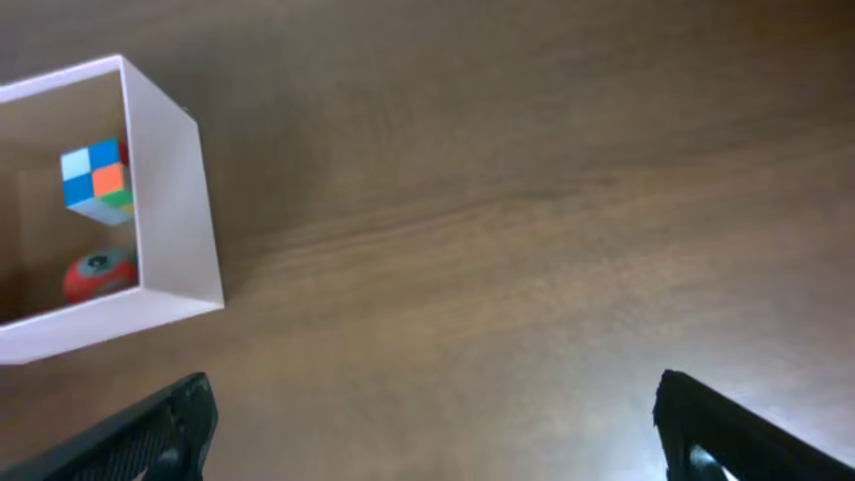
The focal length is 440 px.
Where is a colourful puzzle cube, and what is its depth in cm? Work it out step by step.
Pixel: (96, 174)
Opposite edges: (91, 145), (102, 222)
Apparent size = sqrt((102 - 91)^2 + (222 - 145)^2) = 78 px
True size ≈ 6.7 cm
Depth = focal length * true size / apparent size = 440 * 6.7 / 78 = 37.8 cm
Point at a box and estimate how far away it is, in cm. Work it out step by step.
Pixel: (72, 107)
Opposite edges: (72, 67), (112, 337)
Apparent size = sqrt((112 - 72)^2 + (337 - 67)^2) = 273 px
True size ≈ 21.3 cm
Depth = focal length * true size / apparent size = 440 * 21.3 / 273 = 34.3 cm
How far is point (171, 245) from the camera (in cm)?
31.9
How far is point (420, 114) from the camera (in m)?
0.411
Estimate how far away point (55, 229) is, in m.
0.404
